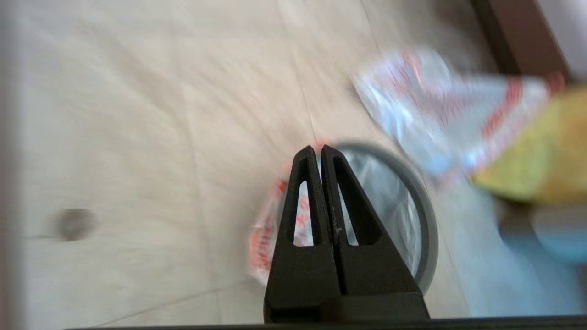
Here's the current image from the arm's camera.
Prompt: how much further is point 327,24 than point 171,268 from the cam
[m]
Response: 0.293

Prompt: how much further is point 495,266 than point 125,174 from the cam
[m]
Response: 0.287

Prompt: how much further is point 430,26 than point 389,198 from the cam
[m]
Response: 0.512

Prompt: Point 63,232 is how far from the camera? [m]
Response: 0.532

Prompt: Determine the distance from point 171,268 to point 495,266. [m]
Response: 0.892

